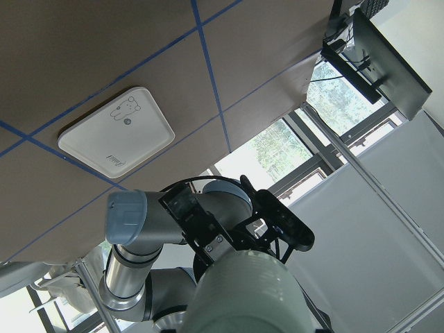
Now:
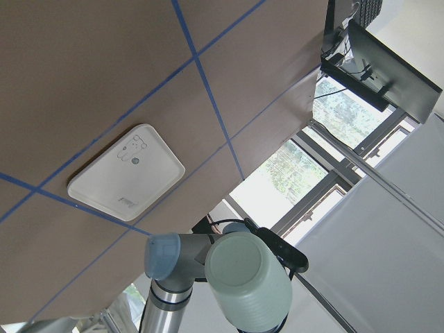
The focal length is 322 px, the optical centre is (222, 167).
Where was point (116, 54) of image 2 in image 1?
[121, 14]
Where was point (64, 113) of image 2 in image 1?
[62, 66]
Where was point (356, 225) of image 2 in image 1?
[331, 208]
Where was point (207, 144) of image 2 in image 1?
[199, 114]
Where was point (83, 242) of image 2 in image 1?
[67, 193]
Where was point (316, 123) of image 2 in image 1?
[308, 106]
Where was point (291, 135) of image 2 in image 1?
[282, 114]
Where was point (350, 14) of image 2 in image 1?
[358, 2]
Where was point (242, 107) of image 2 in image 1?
[238, 82]
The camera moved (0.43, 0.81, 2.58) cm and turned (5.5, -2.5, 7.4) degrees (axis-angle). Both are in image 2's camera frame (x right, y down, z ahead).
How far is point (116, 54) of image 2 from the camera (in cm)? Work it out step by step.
Match in image 1: (121, 14)
Lens distortion: small
With the camera's turn undone = (121, 14) rotated by (-5.5, 2.5, -7.4) degrees = (124, 64)
Shift in y = 64 − 54 = 10 px
Pixels from centre = 64 − 167 = -103 px
Depth = (focal length × move down − pixels from centre × move ahead) / shift = (322 × 0.81 − (-103) × 2.58) / 10 = (260.82 − (-265.74)) / 10 = 526.56 / 10 = 52.7 cm
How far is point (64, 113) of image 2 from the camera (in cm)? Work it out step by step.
Match in image 1: (62, 66)
Lens distortion: small
With the camera's turn undone = (62, 66) rotated by (-5.5, 2.5, -7.4) degrees = (73, 120)
Shift in x = 73 − 64 = 9 px, too small to triangulate
Depth ≈ 53.3 cm
